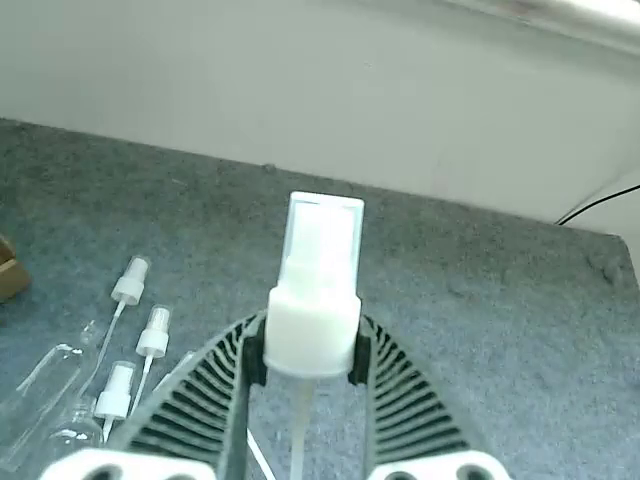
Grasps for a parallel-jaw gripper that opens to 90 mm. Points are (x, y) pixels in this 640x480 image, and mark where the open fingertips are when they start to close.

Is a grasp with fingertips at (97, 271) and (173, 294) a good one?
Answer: Yes

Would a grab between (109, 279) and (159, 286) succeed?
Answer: Yes

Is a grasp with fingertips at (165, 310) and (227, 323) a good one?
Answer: No

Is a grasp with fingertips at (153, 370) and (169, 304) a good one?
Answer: Yes

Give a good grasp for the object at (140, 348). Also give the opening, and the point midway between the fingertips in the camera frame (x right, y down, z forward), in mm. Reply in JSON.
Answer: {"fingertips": [[130, 331], [183, 340]], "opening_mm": 44, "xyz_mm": [-148, 81, 386]}

